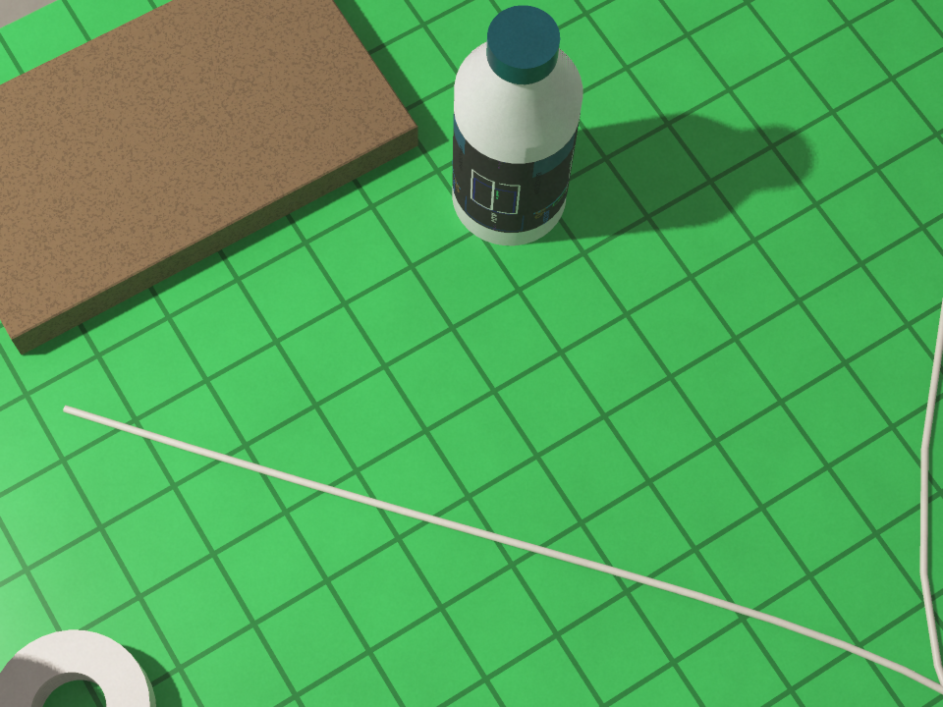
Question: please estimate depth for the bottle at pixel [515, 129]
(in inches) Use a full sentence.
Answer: The bottle at pixel [515, 129] sits 28.3 inches from the camera.

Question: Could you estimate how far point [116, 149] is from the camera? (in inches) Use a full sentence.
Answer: Relative to the camera, point [116, 149] sits at a depth of 31.9 inches.

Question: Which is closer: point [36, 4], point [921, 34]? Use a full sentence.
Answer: Between point [36, 4] and point [921, 34], the one closer to the camera is point [921, 34].

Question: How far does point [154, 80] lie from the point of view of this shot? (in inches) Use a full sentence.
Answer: From where the picture was taken, point [154, 80] is about 32.5 inches away.

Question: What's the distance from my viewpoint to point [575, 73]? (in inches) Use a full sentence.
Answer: The distance between the lens and point [575, 73] is 28.9 inches.

